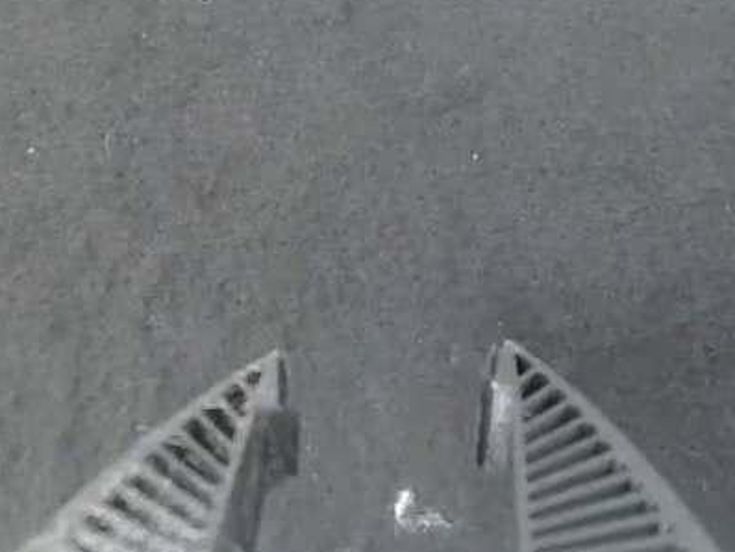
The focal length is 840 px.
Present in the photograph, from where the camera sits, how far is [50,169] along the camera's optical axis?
0.765 ft

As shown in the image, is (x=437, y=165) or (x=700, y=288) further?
(x=437, y=165)

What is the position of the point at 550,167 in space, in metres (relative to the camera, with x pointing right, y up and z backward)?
(0.046, 0.027, -0.209)

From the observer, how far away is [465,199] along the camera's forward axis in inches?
8.25

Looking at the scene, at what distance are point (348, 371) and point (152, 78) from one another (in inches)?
4.18

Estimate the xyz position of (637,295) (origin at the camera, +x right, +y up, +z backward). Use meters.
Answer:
(0.062, -0.004, -0.193)

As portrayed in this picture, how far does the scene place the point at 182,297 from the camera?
0.212 metres

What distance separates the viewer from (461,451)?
0.610 ft

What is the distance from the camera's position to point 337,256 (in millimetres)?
209

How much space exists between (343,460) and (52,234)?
0.331ft

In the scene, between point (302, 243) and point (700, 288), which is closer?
point (700, 288)

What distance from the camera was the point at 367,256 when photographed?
208mm

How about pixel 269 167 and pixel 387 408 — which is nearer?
pixel 387 408

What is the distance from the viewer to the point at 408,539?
181 mm

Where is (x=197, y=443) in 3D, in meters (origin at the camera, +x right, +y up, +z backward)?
(-0.022, -0.021, -0.107)

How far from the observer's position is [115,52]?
0.246 metres

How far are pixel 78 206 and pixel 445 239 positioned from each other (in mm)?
100

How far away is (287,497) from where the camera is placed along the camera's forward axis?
0.617 ft

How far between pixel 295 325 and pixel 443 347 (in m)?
0.036

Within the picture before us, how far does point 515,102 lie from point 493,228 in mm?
37

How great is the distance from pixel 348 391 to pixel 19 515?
82mm
